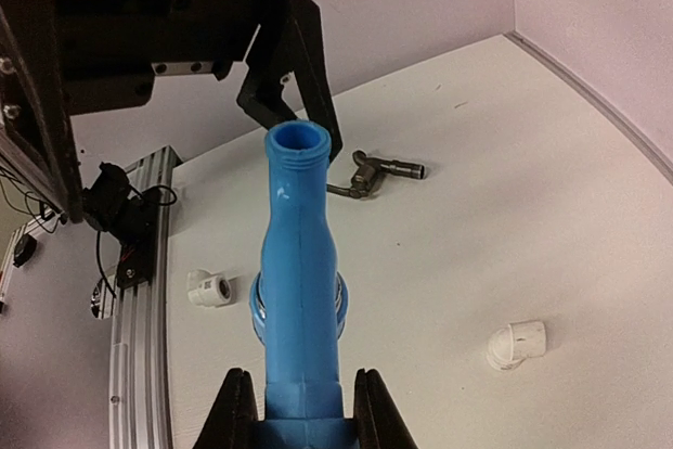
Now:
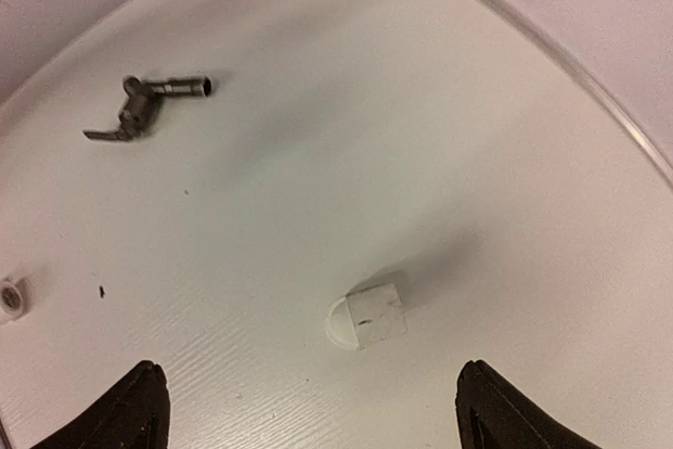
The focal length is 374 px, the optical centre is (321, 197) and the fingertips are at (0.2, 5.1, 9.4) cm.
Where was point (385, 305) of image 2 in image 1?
[535, 331]
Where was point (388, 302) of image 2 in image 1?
[538, 329]
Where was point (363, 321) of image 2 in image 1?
[520, 339]
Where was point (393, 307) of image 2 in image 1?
[540, 333]
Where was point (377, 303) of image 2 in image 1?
[531, 329]
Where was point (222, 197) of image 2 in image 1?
[425, 252]
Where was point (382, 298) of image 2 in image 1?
[534, 327]
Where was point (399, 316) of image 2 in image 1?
[543, 339]
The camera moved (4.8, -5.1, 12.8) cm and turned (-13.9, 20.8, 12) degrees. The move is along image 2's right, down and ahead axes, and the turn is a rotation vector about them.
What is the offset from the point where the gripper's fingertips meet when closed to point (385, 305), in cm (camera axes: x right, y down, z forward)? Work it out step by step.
Match in image 1: (535, 331)
Lens distortion: too large to triangulate
Depth by eye ≈ 20.6 cm
Right of the camera ≈ 3.7 cm
Down from the camera ≈ 6.2 cm
From the fingertips = (right, down, depth) - fingertips = (3.7, 6.2, 20.6) - (0.2, 5.1, 9.4) = (3.5, 1.1, 11.2) cm
If I closed now, would that point be between the fingertips? no
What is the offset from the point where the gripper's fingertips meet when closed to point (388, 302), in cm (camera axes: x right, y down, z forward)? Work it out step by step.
Match in image 1: (538, 329)
Lens distortion: too large to triangulate
Depth by eye ≈ 20.7 cm
Right of the camera ≈ 3.9 cm
Down from the camera ≈ 6.0 cm
From the fingertips = (right, down, depth) - fingertips = (3.9, 6.0, 20.7) - (0.2, 5.1, 9.4) = (3.7, 0.9, 11.3) cm
If I closed now, would that point be between the fingertips? no
